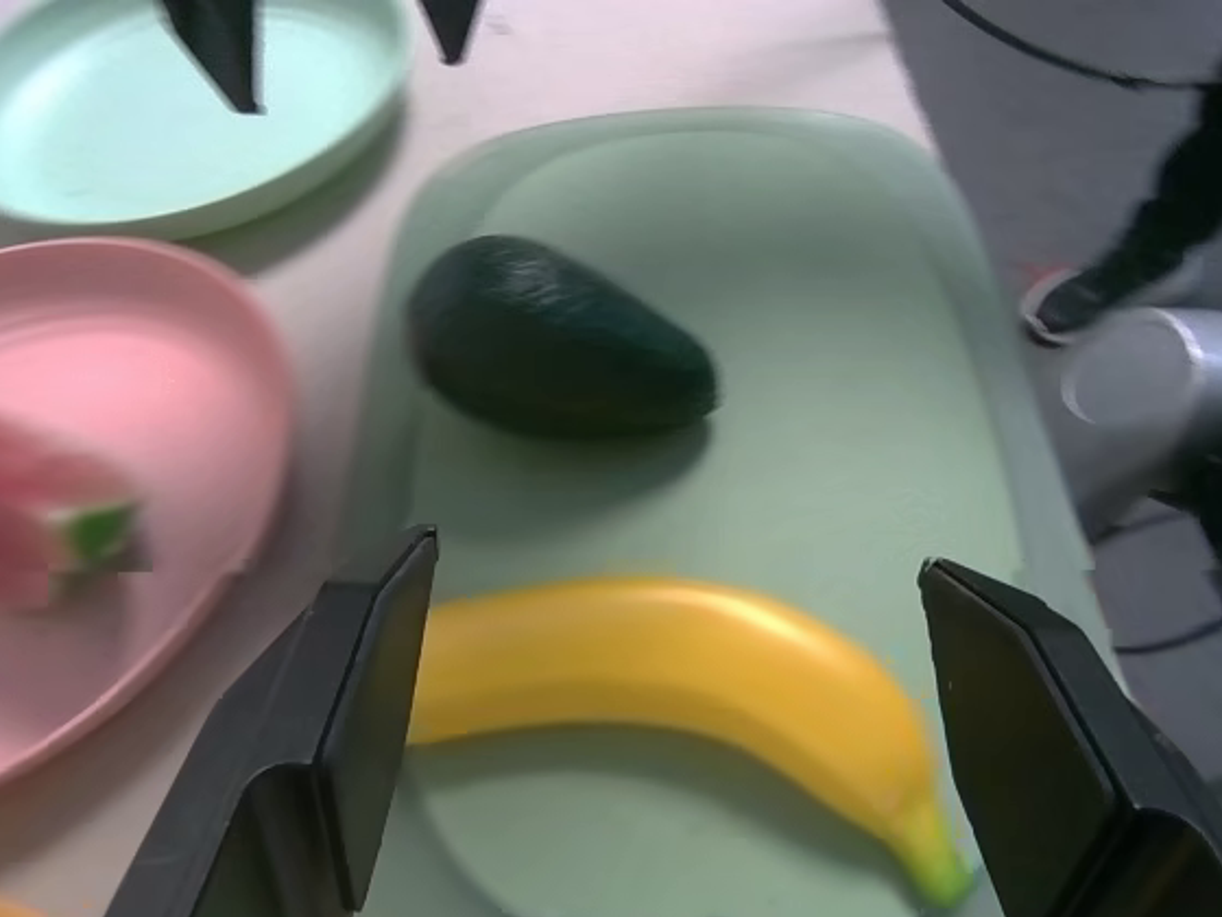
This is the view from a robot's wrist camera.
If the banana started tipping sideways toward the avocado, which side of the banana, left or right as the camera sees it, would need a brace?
Left
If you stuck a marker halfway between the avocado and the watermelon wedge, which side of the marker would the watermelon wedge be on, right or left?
Left
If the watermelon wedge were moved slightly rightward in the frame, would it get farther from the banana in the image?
No
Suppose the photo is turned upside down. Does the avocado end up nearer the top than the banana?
No
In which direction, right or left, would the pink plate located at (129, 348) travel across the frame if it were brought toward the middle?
Right
